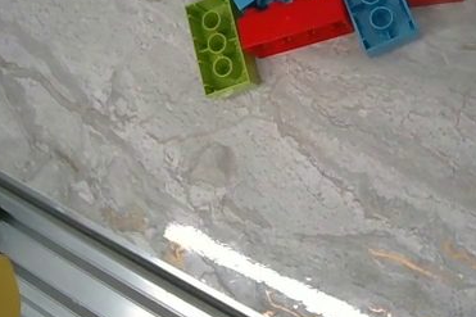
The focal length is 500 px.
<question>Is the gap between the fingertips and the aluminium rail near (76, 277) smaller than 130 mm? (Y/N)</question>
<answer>N</answer>
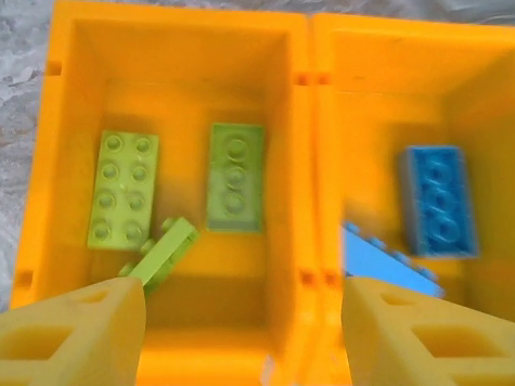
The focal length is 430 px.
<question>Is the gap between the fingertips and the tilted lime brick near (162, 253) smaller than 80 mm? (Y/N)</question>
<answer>N</answer>
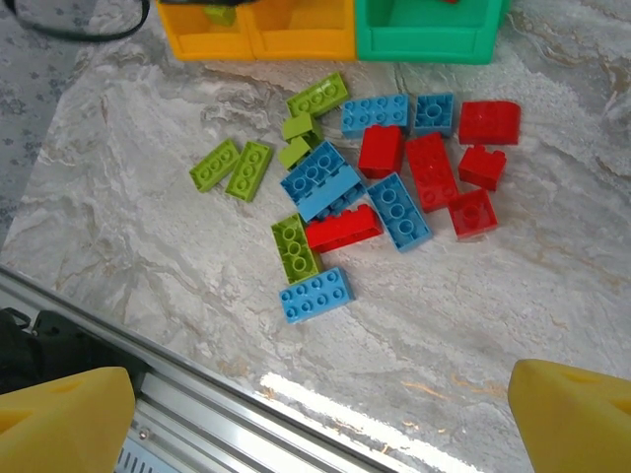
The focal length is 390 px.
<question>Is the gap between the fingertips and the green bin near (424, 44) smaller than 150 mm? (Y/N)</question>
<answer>N</answer>
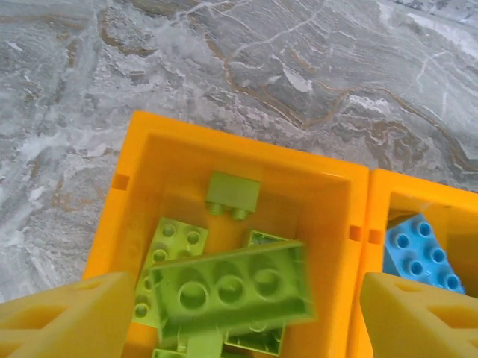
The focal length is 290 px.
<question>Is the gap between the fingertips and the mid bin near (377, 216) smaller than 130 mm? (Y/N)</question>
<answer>Y</answer>
